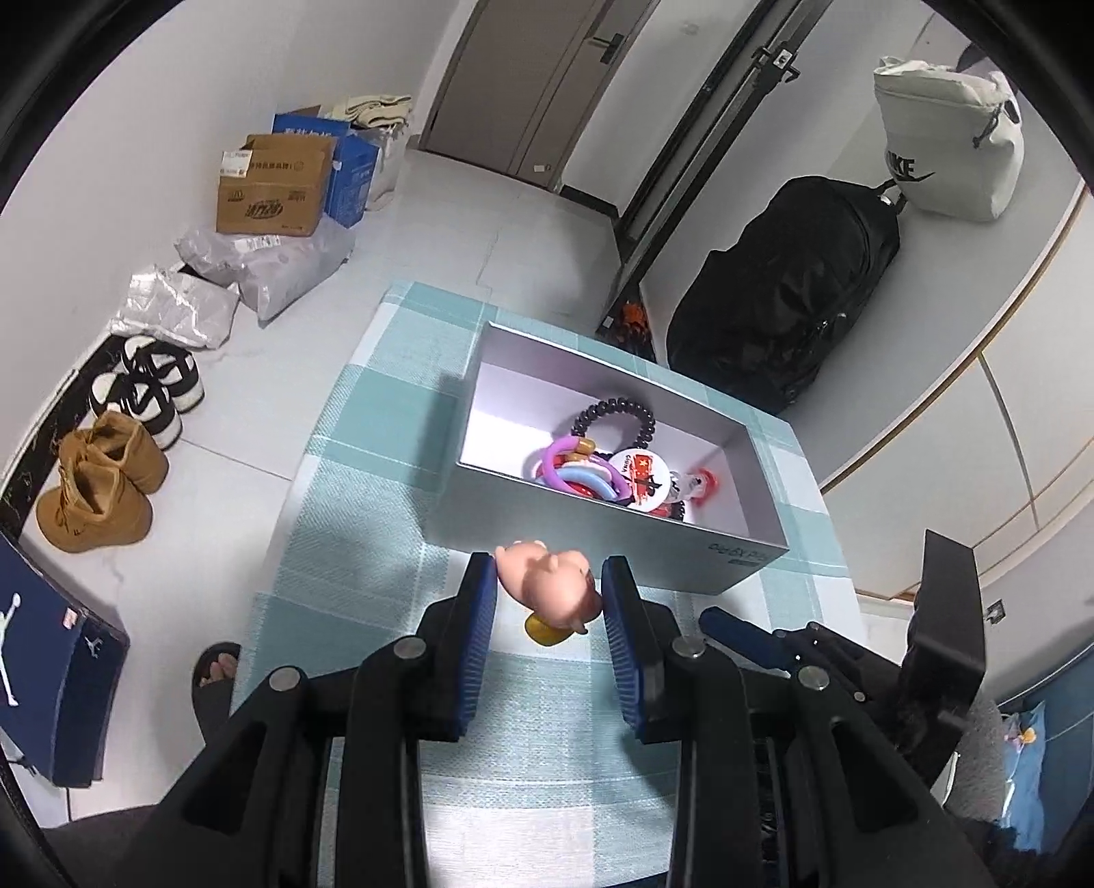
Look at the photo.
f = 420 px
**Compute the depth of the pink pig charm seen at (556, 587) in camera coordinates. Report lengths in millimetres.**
Its depth is about 112 mm.

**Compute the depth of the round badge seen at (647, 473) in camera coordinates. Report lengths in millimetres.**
Its depth is about 248 mm.

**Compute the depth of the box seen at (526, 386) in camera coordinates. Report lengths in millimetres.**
Its depth is about 238 mm.

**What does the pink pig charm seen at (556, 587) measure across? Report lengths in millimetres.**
Roughly 23 mm.

